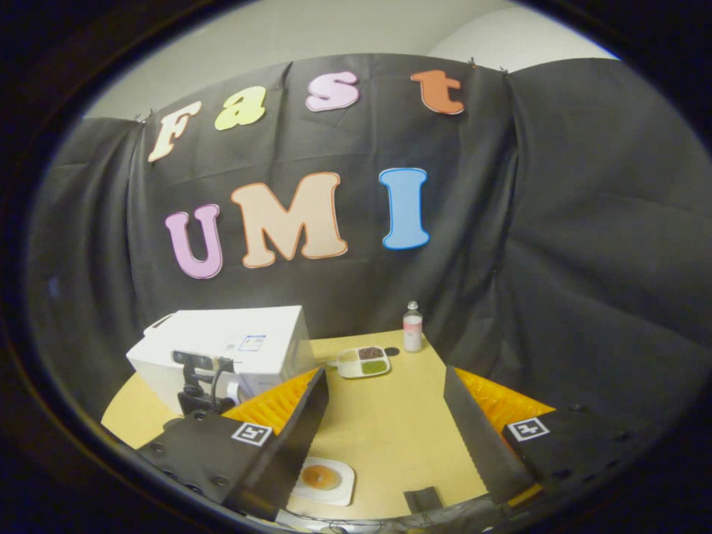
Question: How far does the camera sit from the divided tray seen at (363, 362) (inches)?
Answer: Somewhere near 26.7 inches.

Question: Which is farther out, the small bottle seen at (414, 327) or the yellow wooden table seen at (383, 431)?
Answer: the small bottle

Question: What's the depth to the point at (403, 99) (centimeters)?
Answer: Close to 62.5 centimeters.

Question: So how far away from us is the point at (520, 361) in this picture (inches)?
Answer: Around 27.3 inches.

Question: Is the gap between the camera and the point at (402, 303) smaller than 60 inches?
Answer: Yep.

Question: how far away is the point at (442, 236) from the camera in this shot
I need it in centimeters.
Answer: That's 76.9 centimeters.

